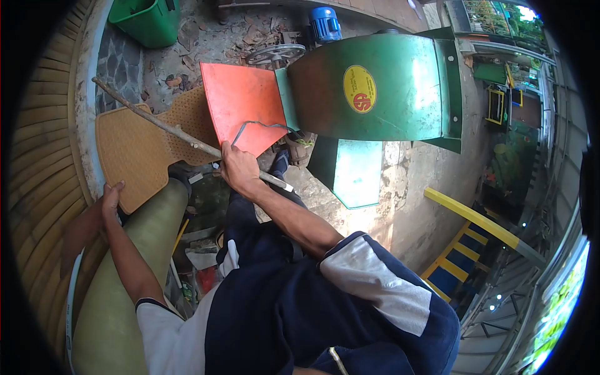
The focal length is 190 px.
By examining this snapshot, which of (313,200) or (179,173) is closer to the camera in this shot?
(179,173)

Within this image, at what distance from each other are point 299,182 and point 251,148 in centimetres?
102.9

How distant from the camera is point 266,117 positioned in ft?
1.667

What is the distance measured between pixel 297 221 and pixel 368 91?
0.983 feet

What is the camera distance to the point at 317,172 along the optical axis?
618 millimetres

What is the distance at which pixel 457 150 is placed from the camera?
30.1 centimetres

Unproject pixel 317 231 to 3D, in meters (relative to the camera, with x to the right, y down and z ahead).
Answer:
(0.031, 0.081, 0.403)

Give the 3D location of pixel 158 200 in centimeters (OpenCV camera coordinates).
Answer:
(-64.5, 3.6, 68.1)

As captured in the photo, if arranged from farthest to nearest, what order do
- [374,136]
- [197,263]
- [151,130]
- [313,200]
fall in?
[313,200] → [197,263] → [151,130] → [374,136]

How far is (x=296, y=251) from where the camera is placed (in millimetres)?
396

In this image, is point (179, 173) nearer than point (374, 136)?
No

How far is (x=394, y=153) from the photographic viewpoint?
1.859m

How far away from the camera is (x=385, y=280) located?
8.34 inches

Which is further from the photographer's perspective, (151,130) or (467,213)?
(467,213)

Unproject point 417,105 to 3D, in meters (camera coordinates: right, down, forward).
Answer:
(0.206, -0.157, 0.275)

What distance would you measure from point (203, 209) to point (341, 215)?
1298 mm

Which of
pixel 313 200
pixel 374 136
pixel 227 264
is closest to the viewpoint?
pixel 374 136

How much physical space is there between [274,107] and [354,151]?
0.261m

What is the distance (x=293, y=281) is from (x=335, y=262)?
83 millimetres

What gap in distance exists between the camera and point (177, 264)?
1111 millimetres

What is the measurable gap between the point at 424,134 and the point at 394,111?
0.079 meters

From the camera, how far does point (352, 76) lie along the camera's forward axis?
0.954 feet

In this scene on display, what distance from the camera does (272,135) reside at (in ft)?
1.760
